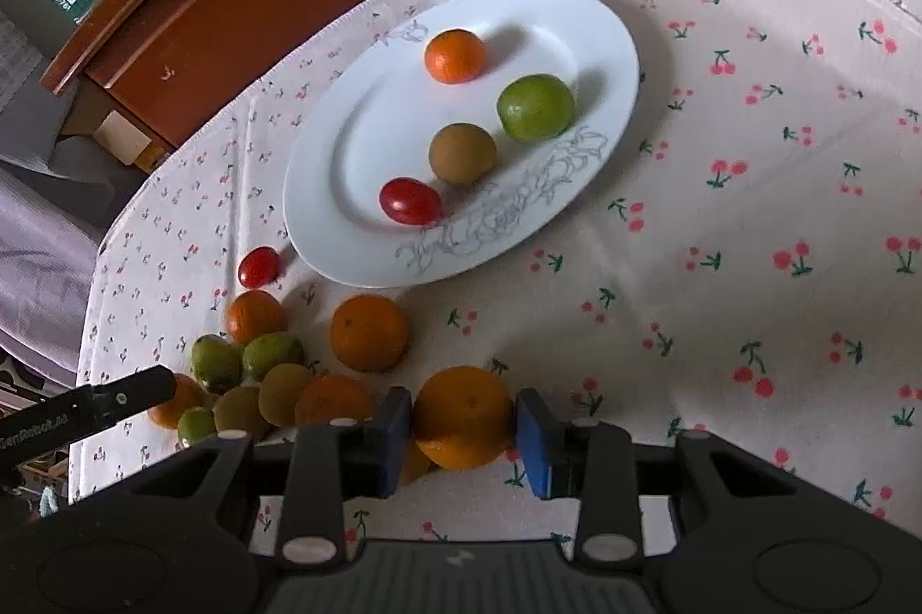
**If the two were slid sideways, each keeping its distance from the camera, until they overlapped in the picture, which of the brown fruit at <463, 154> or the orange at <464, 416> would be partly hidden?**
The brown fruit

**Suppose someone stood far beyond both objects, looking straight back toward the camera. Which would be farther from them, the red tomato at <409, 202> or the orange at <464, 416>?**
The orange

